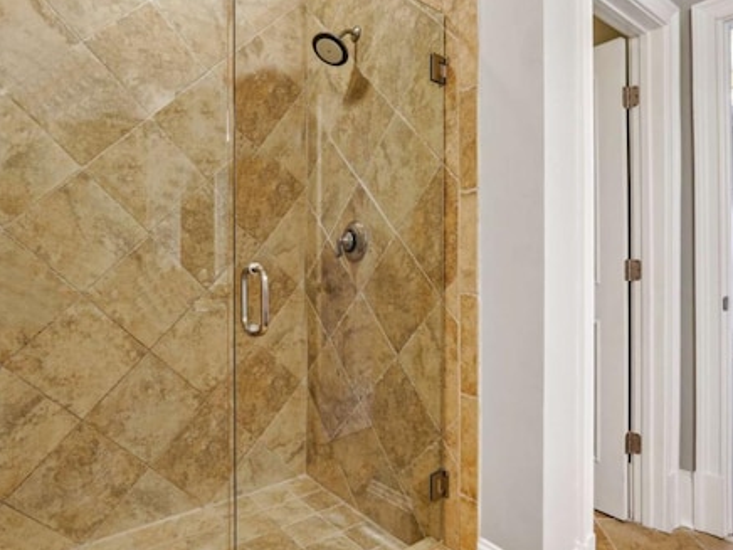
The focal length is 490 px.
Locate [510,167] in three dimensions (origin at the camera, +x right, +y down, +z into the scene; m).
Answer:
(0.42, -0.32, 1.44)

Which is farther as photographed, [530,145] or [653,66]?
[653,66]

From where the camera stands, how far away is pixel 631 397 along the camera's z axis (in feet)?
6.50

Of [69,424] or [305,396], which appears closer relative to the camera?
[69,424]

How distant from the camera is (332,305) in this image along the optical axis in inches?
79.1

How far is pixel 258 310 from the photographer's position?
76.1 inches

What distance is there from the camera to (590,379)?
1.48 metres

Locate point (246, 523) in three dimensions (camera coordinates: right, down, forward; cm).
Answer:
(-45, 94, 186)

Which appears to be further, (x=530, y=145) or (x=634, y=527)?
(x=634, y=527)

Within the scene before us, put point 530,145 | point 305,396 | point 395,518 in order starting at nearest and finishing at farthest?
point 530,145 < point 395,518 < point 305,396

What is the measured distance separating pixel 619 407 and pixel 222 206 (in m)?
1.86

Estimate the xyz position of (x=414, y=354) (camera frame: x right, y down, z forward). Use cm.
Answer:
(17, 27, 170)

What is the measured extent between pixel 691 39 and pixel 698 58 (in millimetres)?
87

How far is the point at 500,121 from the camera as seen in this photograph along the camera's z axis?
4.83ft

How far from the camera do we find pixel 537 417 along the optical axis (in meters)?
1.37

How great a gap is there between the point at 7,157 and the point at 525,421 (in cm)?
194

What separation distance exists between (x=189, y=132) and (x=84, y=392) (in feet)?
3.69

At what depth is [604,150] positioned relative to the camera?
2.02 m

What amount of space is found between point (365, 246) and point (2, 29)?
147 centimetres

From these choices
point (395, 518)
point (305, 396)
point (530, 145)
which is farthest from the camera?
point (305, 396)

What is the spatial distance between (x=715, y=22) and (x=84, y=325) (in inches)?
107

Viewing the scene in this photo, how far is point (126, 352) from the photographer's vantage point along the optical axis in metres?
1.99

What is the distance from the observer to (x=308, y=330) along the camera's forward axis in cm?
217
